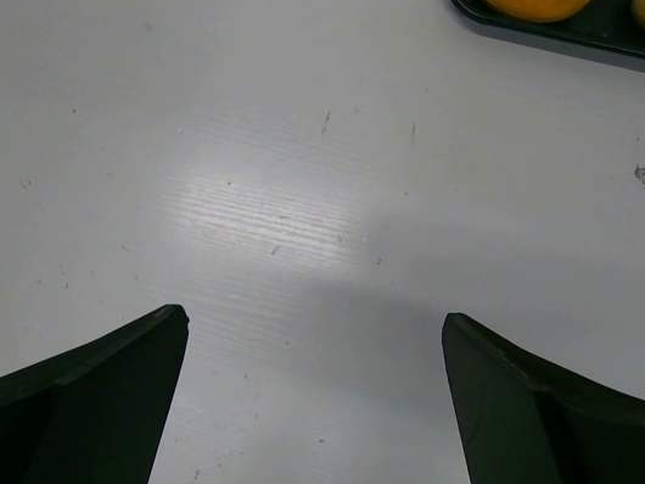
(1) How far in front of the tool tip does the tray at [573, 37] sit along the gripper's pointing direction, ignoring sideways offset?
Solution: 9.4 inches
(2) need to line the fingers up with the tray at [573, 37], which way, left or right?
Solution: right
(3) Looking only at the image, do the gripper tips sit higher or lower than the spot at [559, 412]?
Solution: higher
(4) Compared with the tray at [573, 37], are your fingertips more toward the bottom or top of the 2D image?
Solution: bottom
